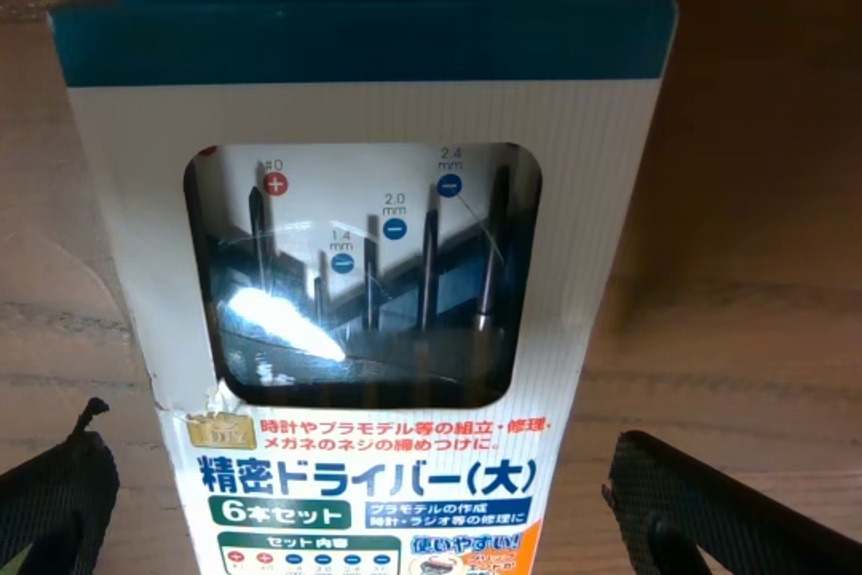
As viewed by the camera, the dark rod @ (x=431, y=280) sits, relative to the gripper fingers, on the right.
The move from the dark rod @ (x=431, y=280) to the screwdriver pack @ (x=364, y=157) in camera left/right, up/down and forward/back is 1 cm to the left, 2 cm up and 1 cm back.
